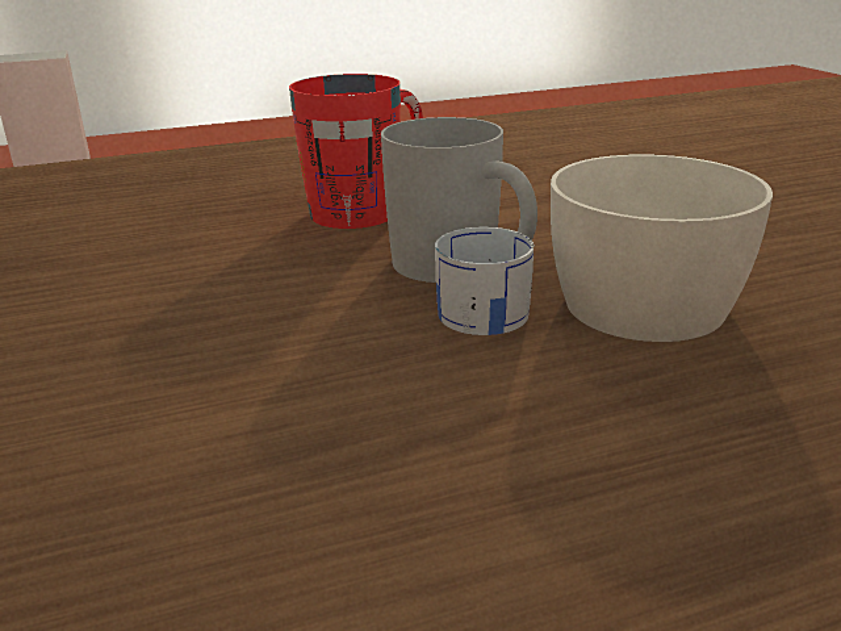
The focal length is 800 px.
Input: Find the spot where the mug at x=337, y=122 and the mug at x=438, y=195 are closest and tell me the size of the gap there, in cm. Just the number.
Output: 4
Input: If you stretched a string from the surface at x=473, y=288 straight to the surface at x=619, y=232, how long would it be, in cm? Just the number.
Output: 8
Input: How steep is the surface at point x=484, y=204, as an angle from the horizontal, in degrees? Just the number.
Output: 88
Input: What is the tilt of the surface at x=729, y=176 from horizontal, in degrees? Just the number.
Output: 88
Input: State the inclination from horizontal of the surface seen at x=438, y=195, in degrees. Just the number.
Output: 88
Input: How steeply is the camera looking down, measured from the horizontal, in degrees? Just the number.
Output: 27
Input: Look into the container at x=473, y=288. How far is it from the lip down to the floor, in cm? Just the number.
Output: 4
